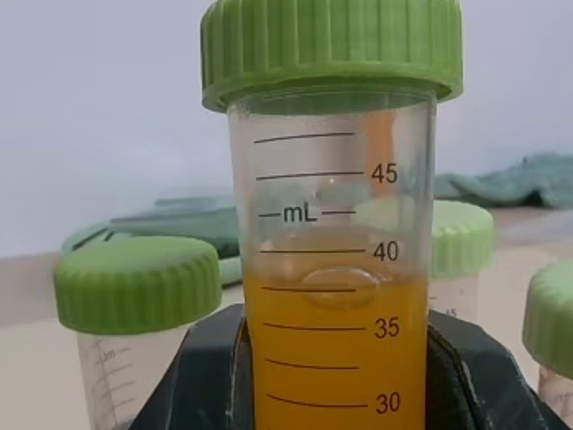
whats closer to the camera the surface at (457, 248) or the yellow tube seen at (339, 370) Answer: The yellow tube seen at (339, 370).
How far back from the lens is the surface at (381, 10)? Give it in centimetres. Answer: About 7.2 centimetres.
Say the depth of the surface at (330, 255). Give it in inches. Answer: The depth is 3.1 inches.
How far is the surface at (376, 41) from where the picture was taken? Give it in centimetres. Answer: Roughly 7.3 centimetres.
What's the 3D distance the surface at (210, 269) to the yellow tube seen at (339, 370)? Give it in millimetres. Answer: 58 millimetres
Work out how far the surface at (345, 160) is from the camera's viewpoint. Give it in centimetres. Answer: Depth: 7.9 centimetres.
